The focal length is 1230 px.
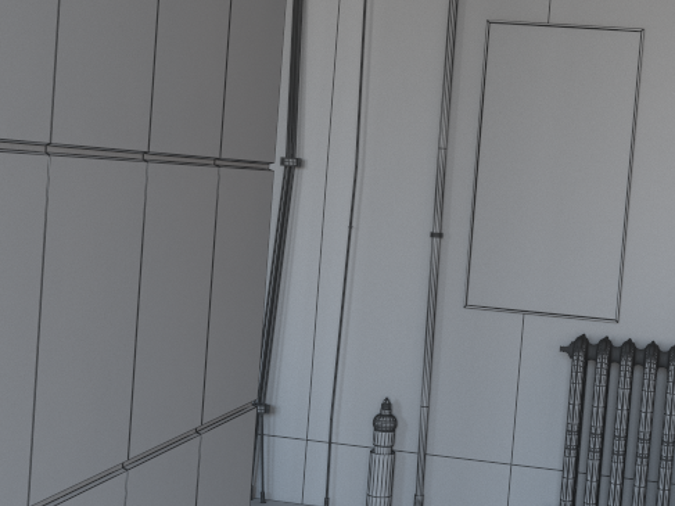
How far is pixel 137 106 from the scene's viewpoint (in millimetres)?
3201

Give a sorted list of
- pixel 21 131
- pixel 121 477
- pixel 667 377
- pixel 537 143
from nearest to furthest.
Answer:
pixel 21 131 < pixel 121 477 < pixel 667 377 < pixel 537 143

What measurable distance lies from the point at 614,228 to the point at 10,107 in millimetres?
3461

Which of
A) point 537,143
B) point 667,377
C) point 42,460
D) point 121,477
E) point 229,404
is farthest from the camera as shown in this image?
point 537,143

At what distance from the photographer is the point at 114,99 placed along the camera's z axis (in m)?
3.07

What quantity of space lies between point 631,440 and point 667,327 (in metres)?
0.54

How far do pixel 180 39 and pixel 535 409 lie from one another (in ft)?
9.53

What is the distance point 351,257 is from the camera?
585 cm

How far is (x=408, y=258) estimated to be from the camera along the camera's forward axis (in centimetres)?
578

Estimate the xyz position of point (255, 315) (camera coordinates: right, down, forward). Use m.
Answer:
(-0.27, 0.21, 4.22)

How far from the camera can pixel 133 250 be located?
10.7 ft

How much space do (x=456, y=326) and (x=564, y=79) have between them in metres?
1.25

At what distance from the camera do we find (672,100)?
213 inches

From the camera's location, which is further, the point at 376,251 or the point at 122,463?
the point at 376,251

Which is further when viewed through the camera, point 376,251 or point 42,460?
point 376,251

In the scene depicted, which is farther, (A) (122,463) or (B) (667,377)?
(B) (667,377)

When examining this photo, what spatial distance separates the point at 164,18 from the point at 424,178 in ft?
8.51

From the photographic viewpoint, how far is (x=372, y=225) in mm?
5816

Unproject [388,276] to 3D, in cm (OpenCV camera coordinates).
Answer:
(24, 11, 580)

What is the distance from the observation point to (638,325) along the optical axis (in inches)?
216

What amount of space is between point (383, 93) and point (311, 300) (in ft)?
3.41

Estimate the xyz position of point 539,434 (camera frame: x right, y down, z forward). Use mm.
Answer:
(937, 843, 5638)

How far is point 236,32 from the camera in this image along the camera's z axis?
3.81m
